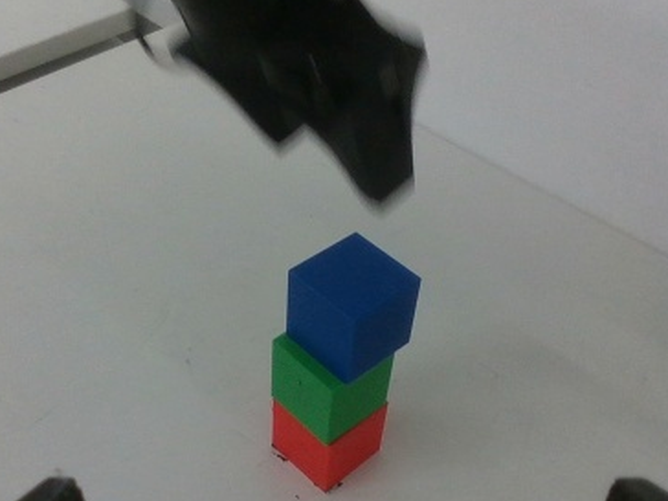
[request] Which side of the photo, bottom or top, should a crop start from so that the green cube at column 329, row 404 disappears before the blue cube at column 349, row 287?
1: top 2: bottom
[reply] 2
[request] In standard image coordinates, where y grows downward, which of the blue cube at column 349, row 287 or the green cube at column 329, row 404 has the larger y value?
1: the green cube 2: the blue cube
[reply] 1
